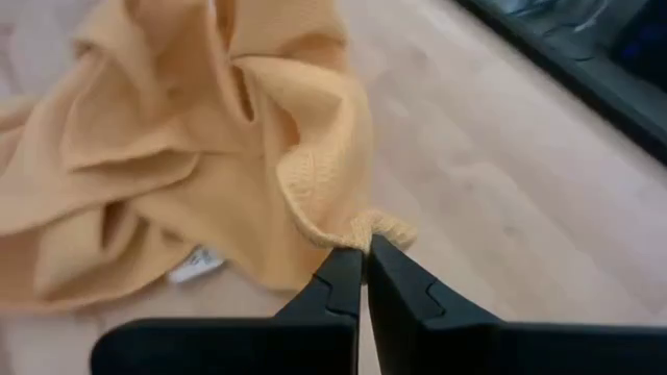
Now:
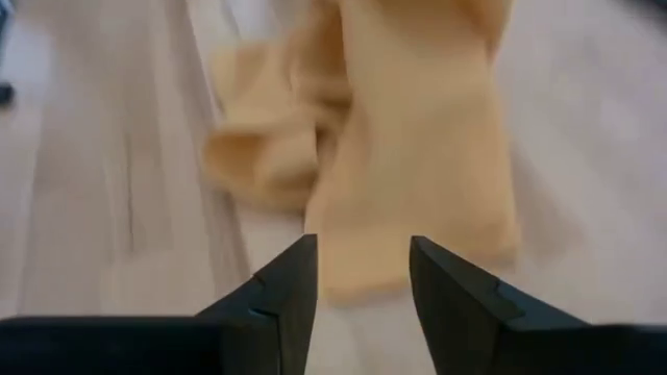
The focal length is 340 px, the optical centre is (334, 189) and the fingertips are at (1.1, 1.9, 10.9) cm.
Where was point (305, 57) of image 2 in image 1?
[77, 130]
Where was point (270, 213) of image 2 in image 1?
[55, 318]
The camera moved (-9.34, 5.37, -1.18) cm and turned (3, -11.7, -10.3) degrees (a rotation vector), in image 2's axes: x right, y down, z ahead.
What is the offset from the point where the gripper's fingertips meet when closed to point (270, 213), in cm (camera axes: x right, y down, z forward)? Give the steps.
Same point in image 1: (55, 318)
Lens distortion: small
With the camera's turn undone = (55, 318) rotated by (-3, 11.7, 10.3) degrees = (135, 279)
Shift in x = 135 - 270 = -135 px
Pixels from centre = 135 - 334 = -199 px
Depth = (focal length × move right - pixels from centre × move ahead) / shift = (340 × (-9.34) - (-199) × (-1.18)) / (-135) = (-3175.6 - 234.82) / (-135) = -3410.42 / (-135) = 25.3 cm
Right of the camera = (x - centre x) × depth / focal length = (270 - 334) × 25.3 / 340 = -4.8 cm
Down from the camera = (y - centre y) × depth / focal length = (213 - 189) × 25.3 / 340 = 1.8 cm
From the fingertips = (right, down, depth) - fingertips = (-4.8, 1.8, 25.3) - (1.1, 1.9, 10.9) = (-5.9, -0.1, 14.4) cm
Between the fingers? no
